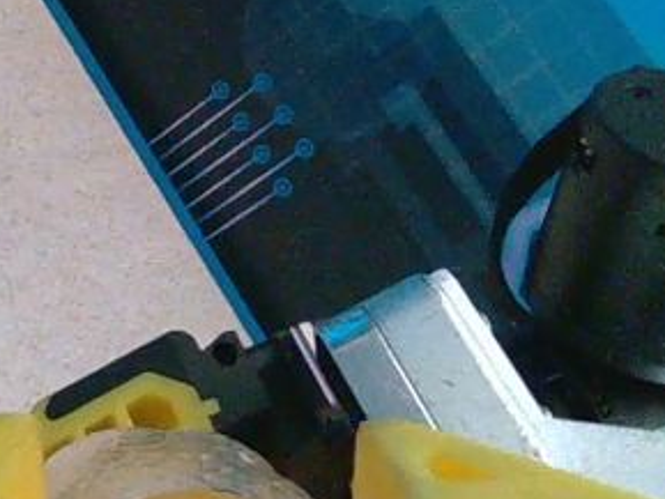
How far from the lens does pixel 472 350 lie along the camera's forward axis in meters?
0.158

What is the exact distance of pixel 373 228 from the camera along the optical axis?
821 mm

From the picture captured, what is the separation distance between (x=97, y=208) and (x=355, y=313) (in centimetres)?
60.6

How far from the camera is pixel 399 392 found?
0.516 ft

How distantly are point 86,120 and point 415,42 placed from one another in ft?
0.983

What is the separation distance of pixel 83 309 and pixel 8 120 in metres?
0.170

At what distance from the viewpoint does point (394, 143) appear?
79.8 cm

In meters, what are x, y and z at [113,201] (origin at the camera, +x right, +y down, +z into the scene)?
(-0.188, -0.041, 0.757)

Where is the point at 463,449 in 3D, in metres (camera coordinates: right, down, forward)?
(0.011, 0.018, 0.086)

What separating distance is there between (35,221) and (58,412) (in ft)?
1.592

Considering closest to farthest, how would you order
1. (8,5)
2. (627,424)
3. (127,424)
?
1. (127,424)
2. (627,424)
3. (8,5)

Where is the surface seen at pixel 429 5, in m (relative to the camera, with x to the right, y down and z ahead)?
(0.081, -0.207, 0.764)

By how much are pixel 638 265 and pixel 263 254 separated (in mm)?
654

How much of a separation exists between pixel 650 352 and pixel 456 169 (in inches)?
22.11

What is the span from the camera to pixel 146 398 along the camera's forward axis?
0.206 m

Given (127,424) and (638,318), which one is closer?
(127,424)

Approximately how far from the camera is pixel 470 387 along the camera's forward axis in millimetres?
157

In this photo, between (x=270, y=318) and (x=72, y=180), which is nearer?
(x=72, y=180)

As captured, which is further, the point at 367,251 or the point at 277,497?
the point at 367,251

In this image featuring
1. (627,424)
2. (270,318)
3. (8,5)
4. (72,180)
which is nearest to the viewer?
(627,424)

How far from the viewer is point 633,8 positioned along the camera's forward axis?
0.717 metres

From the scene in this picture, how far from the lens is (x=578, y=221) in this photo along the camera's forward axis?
228mm

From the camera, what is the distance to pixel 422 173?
79.7cm
